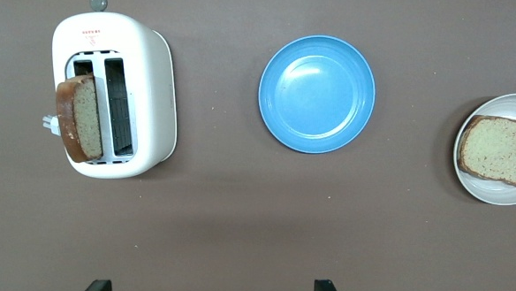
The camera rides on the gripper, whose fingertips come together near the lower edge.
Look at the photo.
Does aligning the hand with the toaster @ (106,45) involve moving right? No.
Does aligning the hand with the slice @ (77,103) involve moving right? No.
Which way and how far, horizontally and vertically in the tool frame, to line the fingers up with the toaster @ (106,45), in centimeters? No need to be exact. Left: 16 cm; up: 18 cm.
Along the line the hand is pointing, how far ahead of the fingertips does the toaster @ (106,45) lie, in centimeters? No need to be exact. 29 cm.
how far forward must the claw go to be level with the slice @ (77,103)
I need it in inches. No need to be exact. 10 in.
